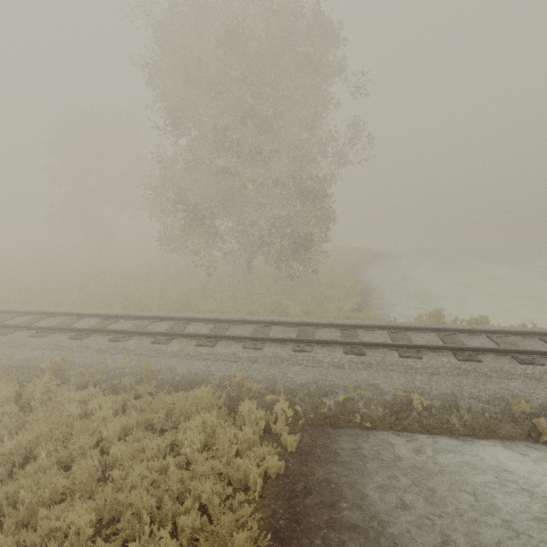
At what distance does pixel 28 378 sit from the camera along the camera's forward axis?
30.3 feet

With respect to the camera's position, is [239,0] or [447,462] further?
[239,0]

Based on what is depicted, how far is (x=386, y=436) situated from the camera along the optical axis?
7555 mm

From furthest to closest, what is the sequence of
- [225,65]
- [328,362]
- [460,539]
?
[225,65] → [328,362] → [460,539]

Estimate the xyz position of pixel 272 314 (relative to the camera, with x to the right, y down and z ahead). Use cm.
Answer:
(-9, 169, 1482)

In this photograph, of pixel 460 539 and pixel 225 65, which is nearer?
pixel 460 539

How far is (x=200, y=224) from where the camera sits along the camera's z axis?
1744cm

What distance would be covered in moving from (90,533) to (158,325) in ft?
26.0

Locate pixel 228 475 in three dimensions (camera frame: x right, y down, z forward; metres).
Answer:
(-0.80, 3.49, 6.13)

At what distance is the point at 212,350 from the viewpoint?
10083 millimetres

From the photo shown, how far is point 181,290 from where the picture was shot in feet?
61.8

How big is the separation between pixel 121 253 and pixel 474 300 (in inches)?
1183

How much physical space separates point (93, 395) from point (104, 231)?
3395cm

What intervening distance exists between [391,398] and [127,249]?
34482mm

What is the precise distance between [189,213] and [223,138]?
15.1 feet

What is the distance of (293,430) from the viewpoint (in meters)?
7.61

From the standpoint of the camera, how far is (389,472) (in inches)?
257

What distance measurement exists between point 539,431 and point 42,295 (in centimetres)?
2008

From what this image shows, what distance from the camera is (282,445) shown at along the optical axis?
7116mm

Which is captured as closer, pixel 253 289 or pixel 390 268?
pixel 253 289

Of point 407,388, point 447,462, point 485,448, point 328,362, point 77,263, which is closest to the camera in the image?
point 447,462
